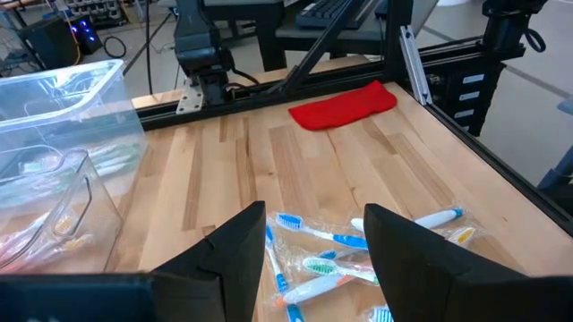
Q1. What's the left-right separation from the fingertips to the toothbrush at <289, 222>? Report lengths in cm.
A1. 1.0 cm left

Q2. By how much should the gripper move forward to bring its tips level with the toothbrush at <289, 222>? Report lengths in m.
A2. ~0.172 m

